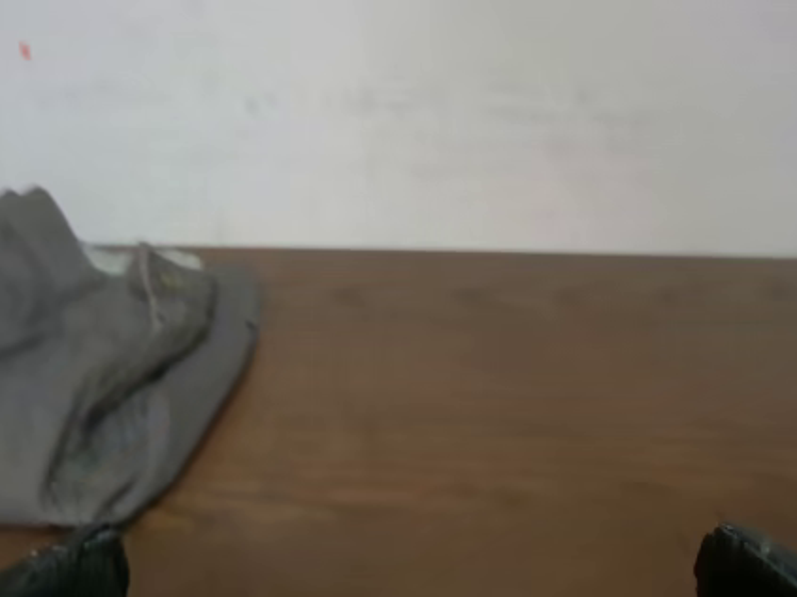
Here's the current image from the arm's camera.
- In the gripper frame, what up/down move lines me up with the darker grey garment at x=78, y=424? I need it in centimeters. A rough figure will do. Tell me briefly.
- Move 10 centimeters down.
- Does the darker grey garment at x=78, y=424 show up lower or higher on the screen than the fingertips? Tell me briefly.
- In the camera image, the darker grey garment at x=78, y=424 appears higher than the fingertips.
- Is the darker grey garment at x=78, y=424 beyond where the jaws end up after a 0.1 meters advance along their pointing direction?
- Yes
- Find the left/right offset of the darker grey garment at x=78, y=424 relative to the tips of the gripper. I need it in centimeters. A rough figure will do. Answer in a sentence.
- Laterally, the darker grey garment at x=78, y=424 lies away from the gripper tips by 16 centimeters left.
